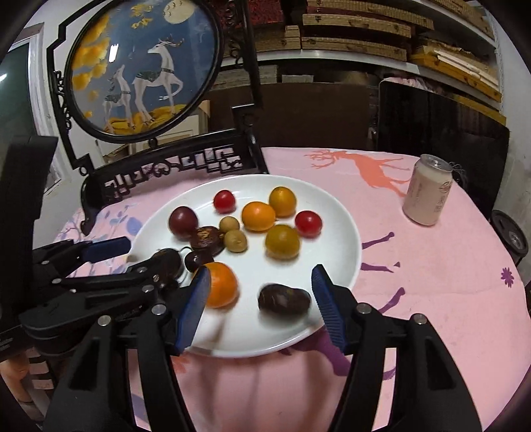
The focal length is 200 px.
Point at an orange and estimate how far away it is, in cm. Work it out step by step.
Pixel: (259, 216)
Opposite edges: (241, 214), (275, 218)
Size in the image = sqrt((275 - 241)^2 + (218 - 214)^2) = 34 px
True size ≈ 4.0 cm
Distance = focal length * true size / size in the image = 200 * 4.0 / 34 = 23.5 cm
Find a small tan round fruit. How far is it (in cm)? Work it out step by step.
Pixel: (235, 240)
Opposite edges: (223, 241), (247, 241)
Size in the image = 247 - 223 = 24 px
True size ≈ 2.5 cm
Distance = focal length * true size / size in the image = 200 * 2.5 / 24 = 20.8 cm
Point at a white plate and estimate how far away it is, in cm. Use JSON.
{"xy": [238, 332], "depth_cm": 15.2}
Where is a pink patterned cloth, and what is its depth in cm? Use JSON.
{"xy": [432, 281], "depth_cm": 16.0}
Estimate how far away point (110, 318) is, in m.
0.06
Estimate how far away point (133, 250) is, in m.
0.20
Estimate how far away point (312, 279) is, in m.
0.12
